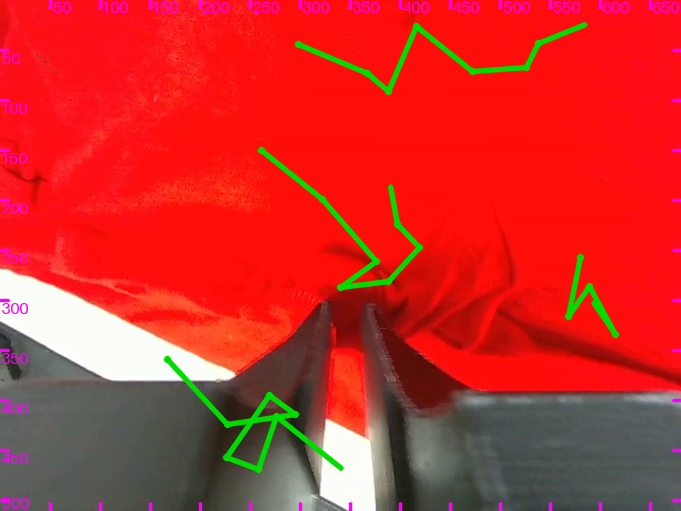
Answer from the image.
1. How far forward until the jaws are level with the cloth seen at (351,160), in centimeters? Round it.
2
